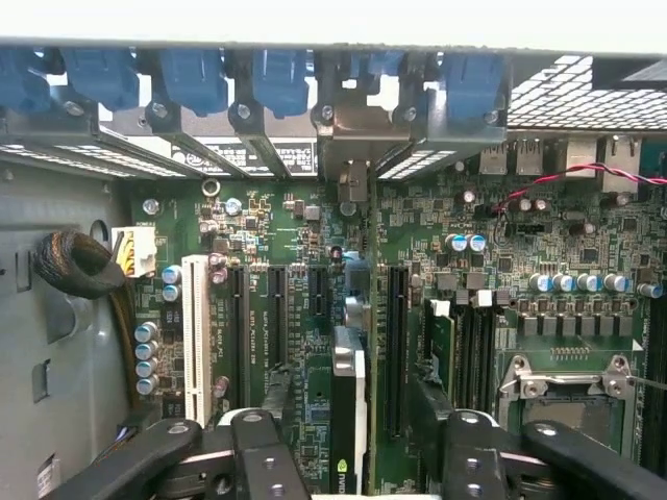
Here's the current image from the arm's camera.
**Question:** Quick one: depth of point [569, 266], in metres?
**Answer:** Its depth is about 0.217 m.

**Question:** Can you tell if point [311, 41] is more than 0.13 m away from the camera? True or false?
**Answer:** False

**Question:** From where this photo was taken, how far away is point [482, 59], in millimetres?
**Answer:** Estimated at 86 mm.

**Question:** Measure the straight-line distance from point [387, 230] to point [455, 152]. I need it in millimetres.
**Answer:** About 95 mm, straight-line.

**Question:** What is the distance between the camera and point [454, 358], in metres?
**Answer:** I'd estimate 0.217 m.

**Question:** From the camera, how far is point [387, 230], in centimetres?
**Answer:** I'd say 21.3 cm.

